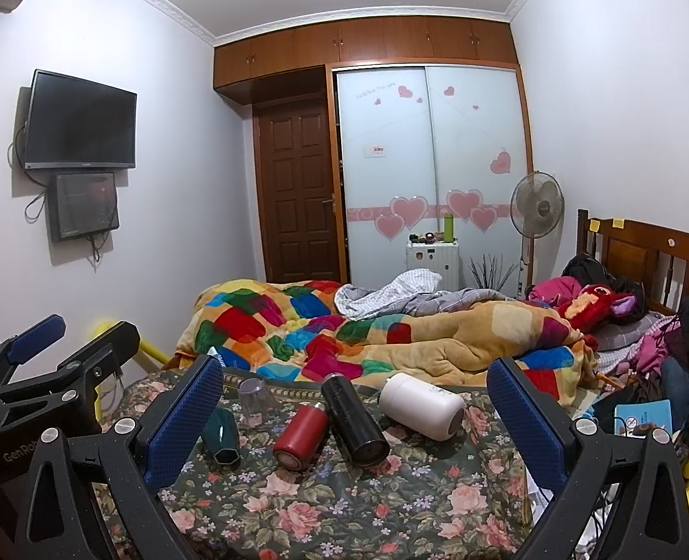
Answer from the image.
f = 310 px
From the lens, pixel [240, 336] is about 0.95 m away.
The distance between the camera and pixel [510, 517] comes out to 0.28 m.
The z-distance from the camera to pixel [299, 8] is 1.74 m.
The difference in camera distance, pixel [463, 98] minus pixel [597, 374], is 1.26 m.
Relative to the camera, pixel [372, 153] sits at a depth of 2.21 m.
The direct distance between pixel [240, 336] and pixel [299, 8] works out to 2.42 m.
From the look of it, pixel [330, 214] is 2.94 m from the camera.
Measured point to point, pixel [330, 214] and pixel [372, 153] are 0.87 m apart.
